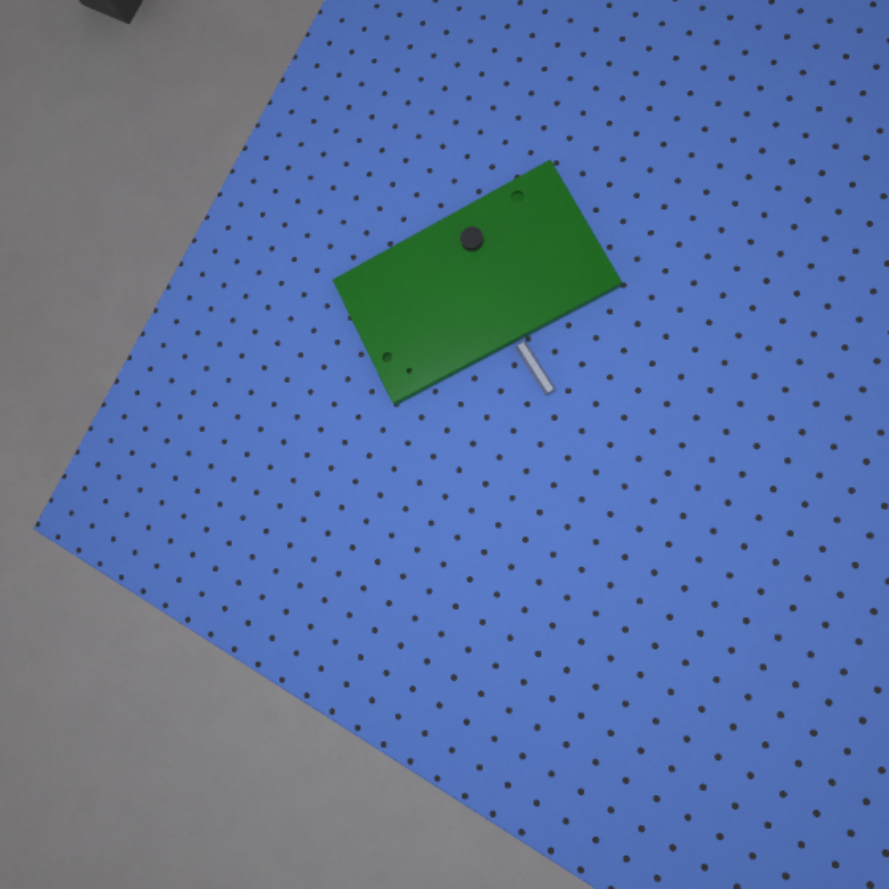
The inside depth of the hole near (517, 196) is 0.4 centimetres.
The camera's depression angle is 78°.
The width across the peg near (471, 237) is 1.7 centimetres.
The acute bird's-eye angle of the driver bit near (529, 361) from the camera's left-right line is 59°.
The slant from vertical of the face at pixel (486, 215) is 90°.
